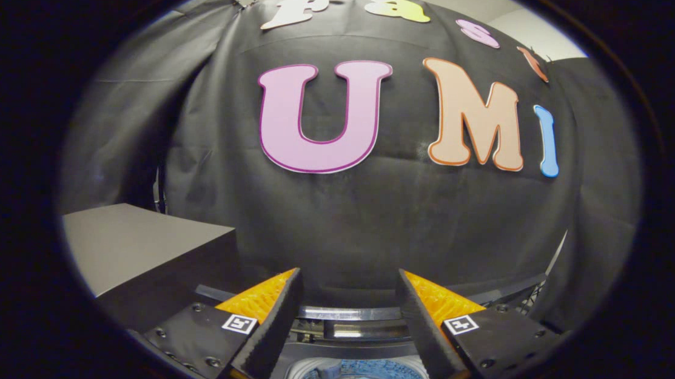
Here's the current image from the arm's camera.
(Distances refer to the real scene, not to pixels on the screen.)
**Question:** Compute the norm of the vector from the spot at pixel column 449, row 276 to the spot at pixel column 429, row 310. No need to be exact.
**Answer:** 44 cm or so.

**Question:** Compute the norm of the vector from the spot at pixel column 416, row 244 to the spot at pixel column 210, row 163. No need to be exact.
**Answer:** 56 cm or so.

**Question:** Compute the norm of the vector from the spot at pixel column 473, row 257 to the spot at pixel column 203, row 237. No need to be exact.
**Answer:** 56 cm or so.

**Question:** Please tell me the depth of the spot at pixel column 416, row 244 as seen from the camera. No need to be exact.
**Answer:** Around 40 cm.

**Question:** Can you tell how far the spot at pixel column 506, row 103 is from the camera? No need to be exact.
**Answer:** It's about 33 cm away.

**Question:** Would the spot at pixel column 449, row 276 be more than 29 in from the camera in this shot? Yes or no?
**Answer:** no

